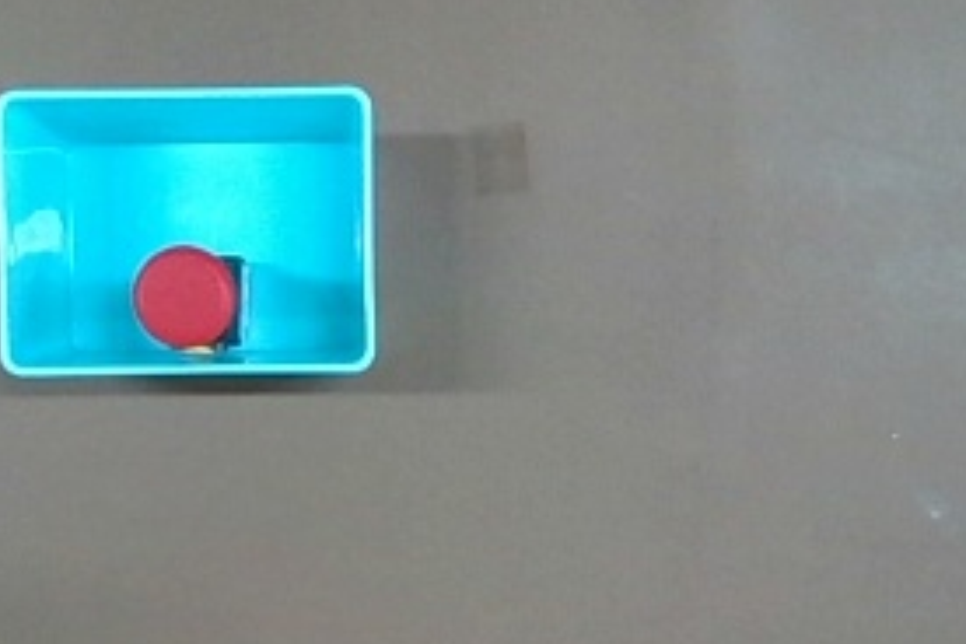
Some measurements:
- Tell me if the red button at (190, 292) would slide into a 2 centimeters opening without touching the sides.
- no
- Let me know the depth of the red button at (190, 292).
- approximately 51.9 centimeters
